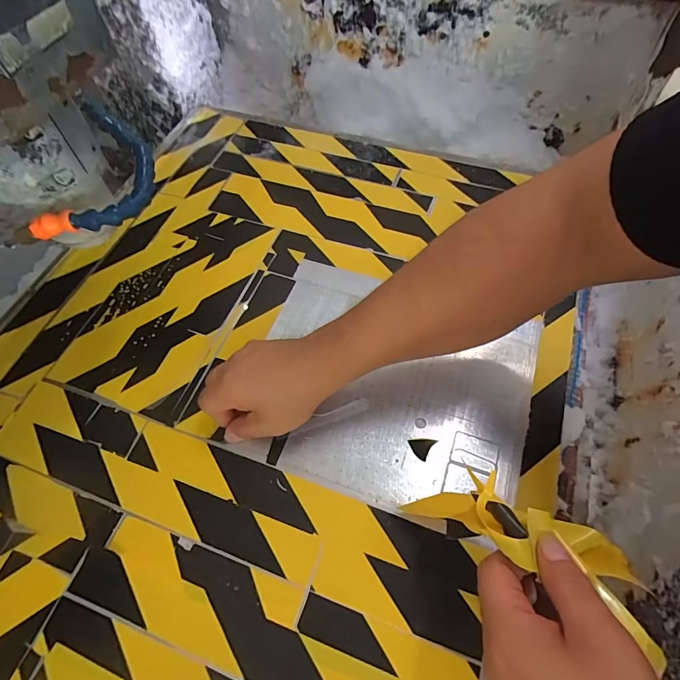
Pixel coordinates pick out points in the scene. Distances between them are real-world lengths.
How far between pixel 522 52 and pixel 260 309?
1.882 ft

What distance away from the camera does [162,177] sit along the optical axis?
0.585 metres

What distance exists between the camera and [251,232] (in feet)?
1.724

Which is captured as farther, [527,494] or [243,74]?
[243,74]

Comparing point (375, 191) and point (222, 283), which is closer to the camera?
point (222, 283)

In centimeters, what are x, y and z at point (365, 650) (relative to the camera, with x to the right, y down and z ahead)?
(1.9, 23.0, 30.6)

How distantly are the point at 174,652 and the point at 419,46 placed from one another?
84.4 cm

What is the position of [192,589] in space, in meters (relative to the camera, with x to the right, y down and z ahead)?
(-0.118, 0.199, 0.330)

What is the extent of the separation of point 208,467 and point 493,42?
2.362 ft

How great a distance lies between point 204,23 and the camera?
0.705m

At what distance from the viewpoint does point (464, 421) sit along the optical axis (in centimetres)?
39.4

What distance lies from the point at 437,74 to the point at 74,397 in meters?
0.714

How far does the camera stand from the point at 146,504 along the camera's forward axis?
1.189 ft

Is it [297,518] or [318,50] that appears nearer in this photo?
[297,518]

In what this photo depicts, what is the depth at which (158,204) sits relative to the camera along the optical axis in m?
0.558

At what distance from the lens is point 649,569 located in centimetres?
44.2

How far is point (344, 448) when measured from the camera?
15.08 inches

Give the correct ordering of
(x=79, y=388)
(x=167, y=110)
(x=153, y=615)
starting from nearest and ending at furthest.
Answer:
(x=153, y=615)
(x=79, y=388)
(x=167, y=110)

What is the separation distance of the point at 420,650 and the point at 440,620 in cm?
2.5

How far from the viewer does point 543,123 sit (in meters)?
0.701

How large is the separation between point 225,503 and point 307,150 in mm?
481

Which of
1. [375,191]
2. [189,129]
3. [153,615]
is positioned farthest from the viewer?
[189,129]

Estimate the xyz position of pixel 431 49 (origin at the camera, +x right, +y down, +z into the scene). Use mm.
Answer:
(149, -475, 676)
